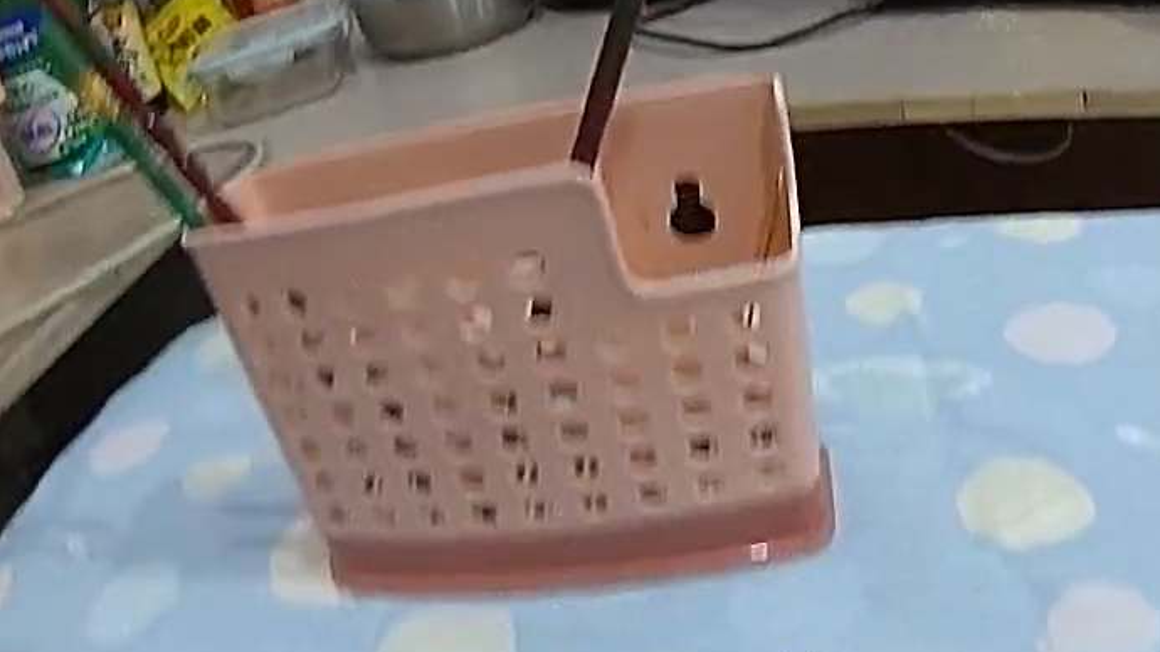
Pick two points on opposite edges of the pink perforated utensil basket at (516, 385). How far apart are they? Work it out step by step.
Actual span ≈ 15.8 cm
Opposite edges: (477, 119), (544, 586)
Span in pixels = sqrt((544 - 477)^2 + (586 - 119)^2) = 472 px
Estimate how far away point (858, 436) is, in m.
0.390
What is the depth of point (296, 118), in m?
0.804
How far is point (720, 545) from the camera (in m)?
0.344
